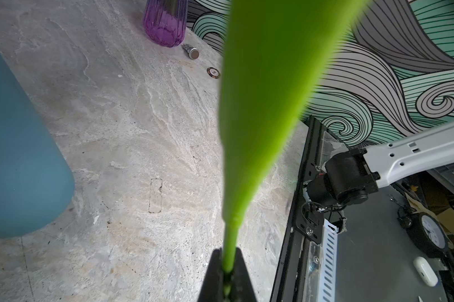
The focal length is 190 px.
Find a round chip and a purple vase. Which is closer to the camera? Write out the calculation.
Round chip: pixel (213, 71), depth ≈ 54.9 cm
Purple vase: pixel (166, 15), depth ≈ 45.8 cm
Depths: 45.8 < 54.9
Closer: purple vase
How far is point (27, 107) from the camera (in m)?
0.149
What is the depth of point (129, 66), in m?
0.423
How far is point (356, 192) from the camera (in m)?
0.350
